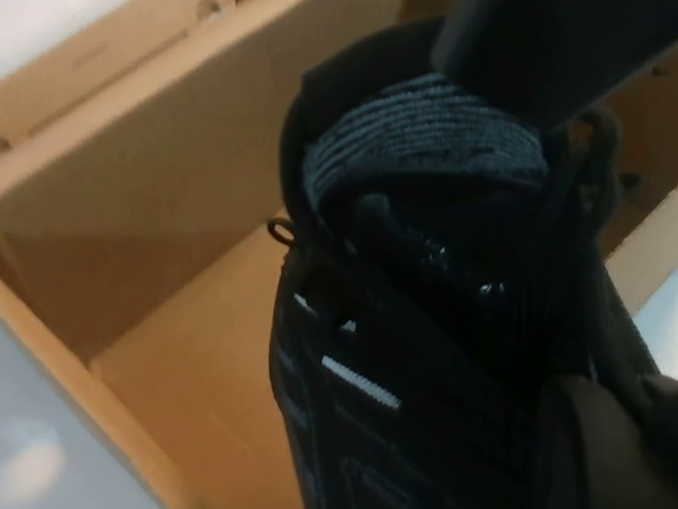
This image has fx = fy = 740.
Estimate, in the real 3D scene, the distance from the spot at pixel (645, 97) to the box floor near (186, 371). (Unit: cm) -> Somewhere around 29.4 cm.
Now find how far the spot at pixel (640, 103) is from the spot at pixel (543, 445). (Unit: cm) -> I'd say 35.0 cm.
From where this photo was taken, how far away is the box floor near (186, 371)? (Unit: cm) -> Estimated at 41.9 cm.
quick check: the spot at pixel (543, 445) or the spot at pixel (640, 103) closer to cam? -> The spot at pixel (543, 445) is closer to the camera.
